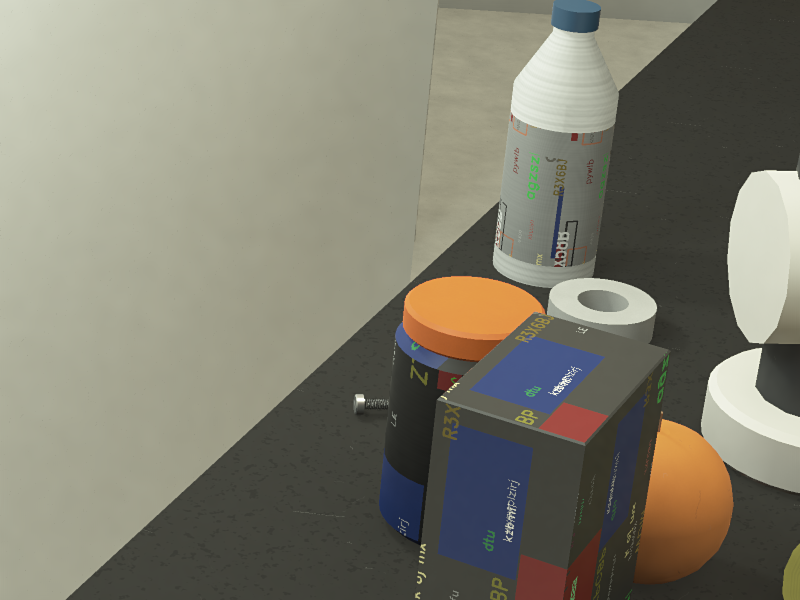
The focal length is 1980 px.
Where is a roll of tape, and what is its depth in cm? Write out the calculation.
Pixel: (605, 307)
Edges: (551, 289), (654, 318)
Span in pixels = √((654 − 551)² + (318 − 289)²) = 107 px
Actual span ≈ 6.8 cm
Distance from the camera = focal length × actual span ÷ span in pixels = 1980 × 6.8 ÷ 107 = 125.8 cm
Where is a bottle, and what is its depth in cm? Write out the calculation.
Pixel: (557, 154)
Edges: (507, 136), (610, 149)
Span in pixels = √((610 − 507)² + (149 − 136)²) = 104 px
Actual span ≈ 6.6 cm
Distance from the camera = focal length × actual span ÷ span in pixels = 1980 × 6.6 ÷ 104 = 125.7 cm
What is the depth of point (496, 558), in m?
0.78
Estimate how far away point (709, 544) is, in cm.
94.0
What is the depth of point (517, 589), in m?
0.78
